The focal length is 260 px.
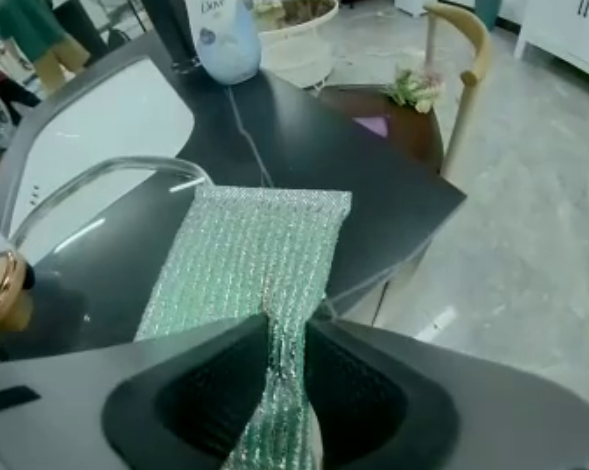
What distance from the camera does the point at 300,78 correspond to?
4.374 feet

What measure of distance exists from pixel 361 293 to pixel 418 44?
209.8 cm

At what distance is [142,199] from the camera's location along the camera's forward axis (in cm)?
20.1

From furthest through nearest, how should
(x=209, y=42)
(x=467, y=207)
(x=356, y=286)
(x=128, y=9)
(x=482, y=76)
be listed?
(x=128, y=9) → (x=467, y=207) → (x=482, y=76) → (x=209, y=42) → (x=356, y=286)

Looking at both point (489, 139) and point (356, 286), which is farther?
point (489, 139)

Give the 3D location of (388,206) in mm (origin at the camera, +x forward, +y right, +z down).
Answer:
(157, 58, -17)

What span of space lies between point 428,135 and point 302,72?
1.034m

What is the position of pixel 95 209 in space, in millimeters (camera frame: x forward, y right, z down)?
(209, -184, -17)

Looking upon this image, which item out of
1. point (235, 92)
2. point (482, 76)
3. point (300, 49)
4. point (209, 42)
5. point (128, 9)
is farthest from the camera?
point (128, 9)

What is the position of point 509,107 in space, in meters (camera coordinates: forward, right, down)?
(1.079, 1.167, -0.632)

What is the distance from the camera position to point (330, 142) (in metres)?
0.190

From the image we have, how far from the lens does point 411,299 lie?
2.707 ft

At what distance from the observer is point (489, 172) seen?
3.139 ft

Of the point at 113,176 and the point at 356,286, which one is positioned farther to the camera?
the point at 113,176

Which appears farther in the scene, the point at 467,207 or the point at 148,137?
the point at 467,207

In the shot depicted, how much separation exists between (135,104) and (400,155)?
14.40 inches

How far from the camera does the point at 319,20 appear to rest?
100.6cm

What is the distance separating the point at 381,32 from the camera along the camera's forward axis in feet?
5.384

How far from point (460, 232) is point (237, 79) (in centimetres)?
93.4

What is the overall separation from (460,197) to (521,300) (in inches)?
35.86

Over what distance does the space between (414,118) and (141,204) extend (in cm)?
66.2

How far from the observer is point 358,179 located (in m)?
0.170

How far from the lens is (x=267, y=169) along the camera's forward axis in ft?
0.625
